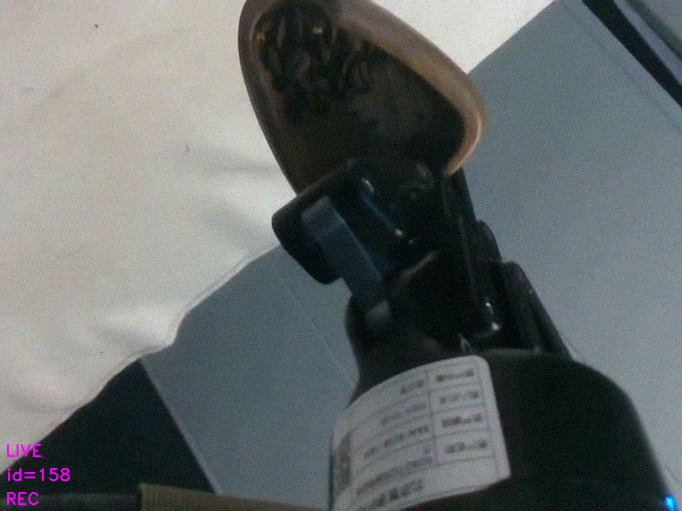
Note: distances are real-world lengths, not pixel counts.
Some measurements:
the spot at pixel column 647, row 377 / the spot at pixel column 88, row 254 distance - 93 cm
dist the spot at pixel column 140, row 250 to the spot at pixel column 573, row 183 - 75 cm
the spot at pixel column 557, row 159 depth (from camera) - 106 cm
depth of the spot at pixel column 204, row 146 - 50 cm
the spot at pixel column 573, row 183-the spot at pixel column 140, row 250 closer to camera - The spot at pixel column 140, row 250
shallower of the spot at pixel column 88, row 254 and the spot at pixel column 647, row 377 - The spot at pixel column 88, row 254
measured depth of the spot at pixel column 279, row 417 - 136 cm
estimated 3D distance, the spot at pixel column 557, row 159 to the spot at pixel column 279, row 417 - 75 cm
